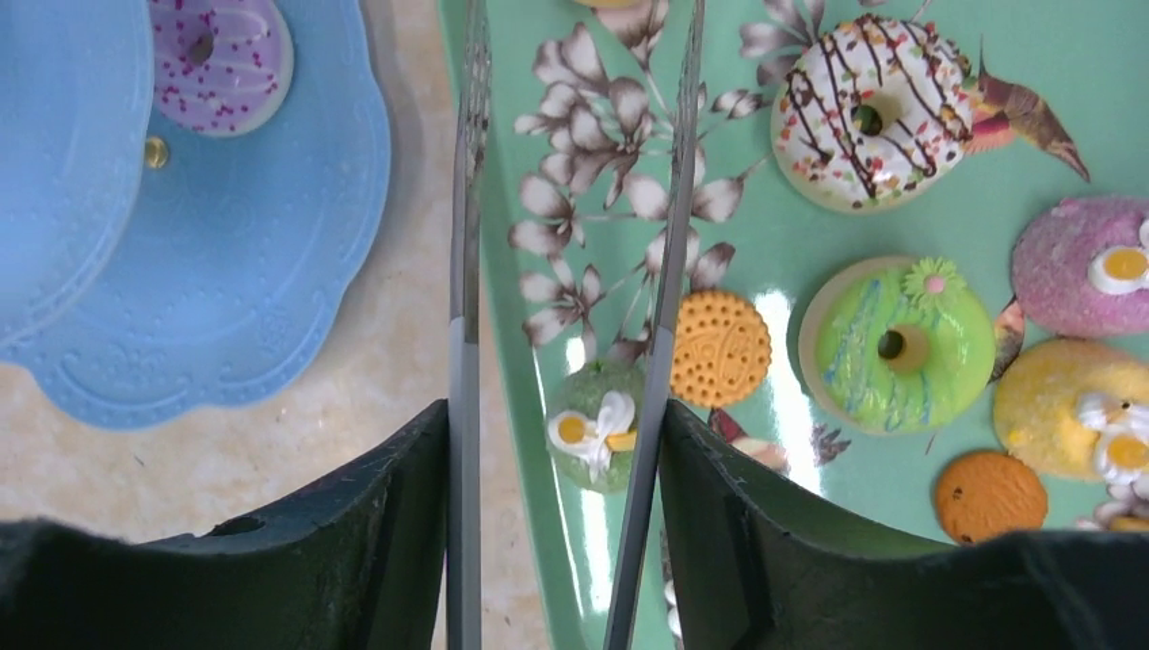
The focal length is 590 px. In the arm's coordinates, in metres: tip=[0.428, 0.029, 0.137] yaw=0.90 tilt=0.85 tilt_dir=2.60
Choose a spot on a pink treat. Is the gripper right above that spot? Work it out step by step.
Pink treat: pixel (1091, 224)
Going straight down, the gripper lands at: (597, 373)
Gap right in the picture ≈ 0.179 m
Gap up in the picture ≈ 0.058 m
Picture right, in the arm's axes = (cos(yaw), sin(yaw)) = (cos(0.90), sin(0.90)) = (0.622, 0.783)
Picture up, in the arm's axes = (-sin(yaw), cos(yaw)) = (-0.783, 0.622)
Move = gap right × picture right + gap up × picture up = 0.179 × (0.622, 0.783) + 0.058 × (-0.783, 0.622) = (0.066, 0.176) m
Goal = tip + move = (0.428, 0.029) + (0.066, 0.176) = (0.494, 0.205) m
Length of the move = √(0.066² + 0.176²) = 0.188 m
Lined up (within 0.02 m)? 0.188 ≥ 0.02, so no
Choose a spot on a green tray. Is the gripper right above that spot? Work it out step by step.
Green tray: pixel (775, 244)
Going straight down, the gripper lands at: (597, 373)
Gap right in the picture ≈ 0.073 m
Gap up in the picture ≈ 0.054 m
Picture right, in the arm's axes = (cos(yaw), sin(yaw)) = (cos(0.90), sin(0.90)) = (0.622, 0.783)
Picture up, in the arm's axes = (-sin(yaw), cos(yaw)) = (-0.783, 0.622)
Move = gap right × picture right + gap up × picture up = 0.073 × (0.622, 0.783) + 0.054 × (-0.783, 0.622) = (0.003, 0.091) m
Goal = tip + move = (0.428, 0.029) + (0.003, 0.091) = (0.431, 0.120) m
Length of the move = √(0.003² + 0.091²) = 0.091 m
Lined up (within 0.02 m)? 0.091 ≥ 0.02, so no
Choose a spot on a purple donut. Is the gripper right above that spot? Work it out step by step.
Purple donut: pixel (225, 54)
Going straight down, the gripper lands at: (597, 373)
Gap right in the picture ≈ -0.151 m
Gap up in the picture ≈ 0.131 m
Picture right, in the arm's axes = (cos(yaw), sin(yaw)) = (cos(0.90), sin(0.90)) = (0.622, 0.783)
Picture up, in the arm's axes = (-sin(yaw), cos(yaw)) = (-0.783, 0.622)
Move = gap right × picture right + gap up × picture up = -0.151 × (0.622, 0.783) + 0.131 × (-0.783, 0.622) = (-0.196, -0.037) m
Goal = tip + move = (0.428, 0.029) + (-0.196, -0.037) = (0.232, -0.008) m
Length of the move = √((-0.196)² + (-0.037)²) = 0.199 m
Lined up (within 0.02 m)? 0.199 ≥ 0.02, so no
